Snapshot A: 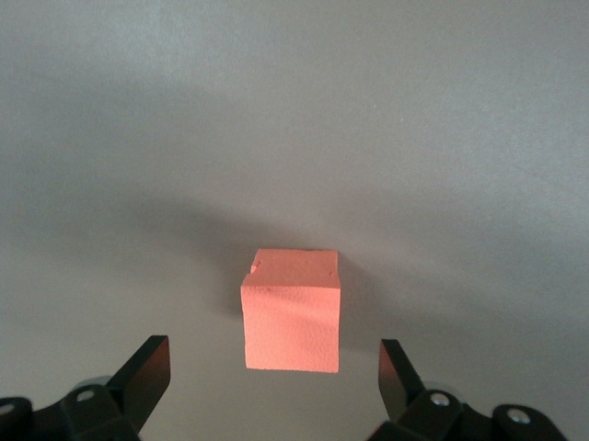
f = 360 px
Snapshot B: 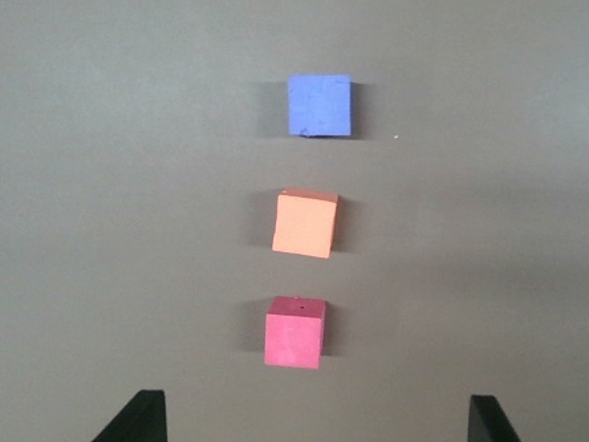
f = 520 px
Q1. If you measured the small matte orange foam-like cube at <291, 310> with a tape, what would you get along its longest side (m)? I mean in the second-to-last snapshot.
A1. Maybe 0.082 metres.

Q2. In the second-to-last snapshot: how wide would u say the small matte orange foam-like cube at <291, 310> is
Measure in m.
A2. 0.058 metres wide.

